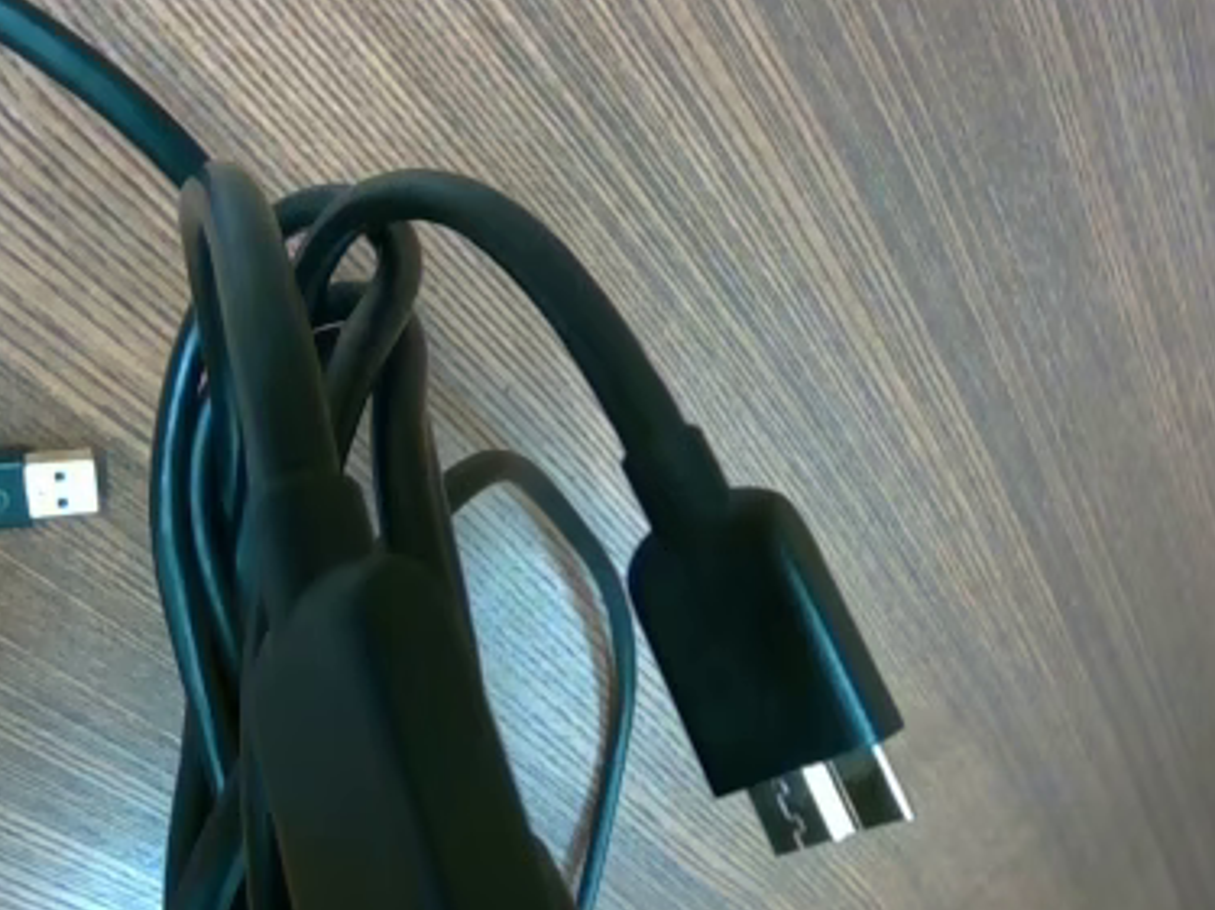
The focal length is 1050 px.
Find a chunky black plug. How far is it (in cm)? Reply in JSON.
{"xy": [782, 697], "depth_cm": 8.3}
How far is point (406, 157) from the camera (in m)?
0.20
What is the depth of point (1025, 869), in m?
0.42
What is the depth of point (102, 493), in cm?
20.5
